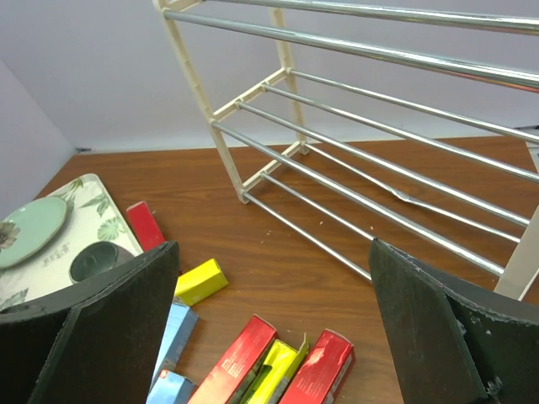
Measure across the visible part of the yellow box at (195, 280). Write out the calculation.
Physical size ≈ 4.8 cm
Endpoints: (190, 270), (205, 297)
Size in pixels = √((205 - 190)² + (297 - 270)²) = 31 px
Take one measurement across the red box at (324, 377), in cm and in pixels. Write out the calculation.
Physical size ≈ 5.0 cm
Endpoints: (302, 364), (340, 387)
Size in pixels = √((340 - 302)² + (387 - 364)²) = 44 px
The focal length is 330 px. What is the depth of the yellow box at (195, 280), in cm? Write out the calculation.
Distance from the camera = focal length × physical size / size in pixels = 330 × 4.8 / 31 = 51.1 cm
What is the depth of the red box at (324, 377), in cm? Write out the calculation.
Distance from the camera = focal length × physical size / size in pixels = 330 × 5.0 / 44 = 37.5 cm
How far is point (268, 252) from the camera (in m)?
0.563
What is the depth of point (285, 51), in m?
0.548
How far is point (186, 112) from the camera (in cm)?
78.5
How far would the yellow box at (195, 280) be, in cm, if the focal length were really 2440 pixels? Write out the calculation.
Distance from the camera = focal length × physical size / size in pixels = 2440 × 4.8 / 31 = 377.8 cm
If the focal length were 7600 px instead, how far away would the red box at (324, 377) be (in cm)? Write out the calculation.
Distance from the camera = focal length × physical size / size in pixels = 7600 × 5.0 / 44 = 863.6 cm
